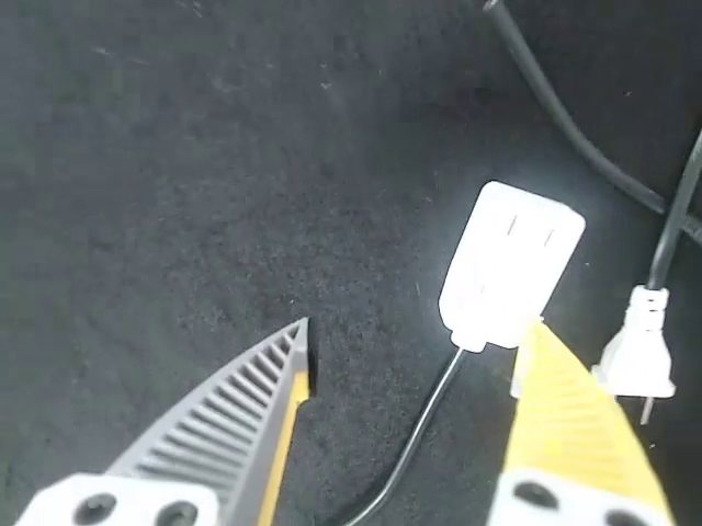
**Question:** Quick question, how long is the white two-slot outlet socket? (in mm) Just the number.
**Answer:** 56

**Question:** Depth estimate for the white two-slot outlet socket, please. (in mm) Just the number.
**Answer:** 157

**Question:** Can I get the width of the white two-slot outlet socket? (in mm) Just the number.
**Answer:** 34

